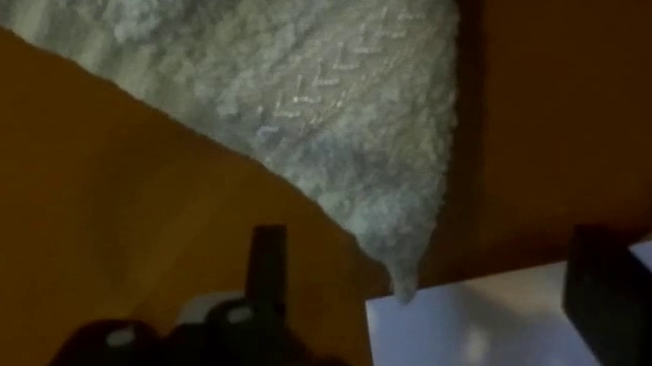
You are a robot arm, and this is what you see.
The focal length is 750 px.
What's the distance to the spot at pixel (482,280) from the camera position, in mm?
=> Roughly 205 mm.
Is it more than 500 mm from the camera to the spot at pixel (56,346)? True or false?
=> False.
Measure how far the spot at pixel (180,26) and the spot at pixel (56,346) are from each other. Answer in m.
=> They're about 0.115 m apart.
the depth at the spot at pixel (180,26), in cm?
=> I'd estimate 15.8 cm.
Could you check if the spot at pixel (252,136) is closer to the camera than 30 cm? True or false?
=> True.
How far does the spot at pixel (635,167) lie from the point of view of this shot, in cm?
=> I'd say 18.8 cm.
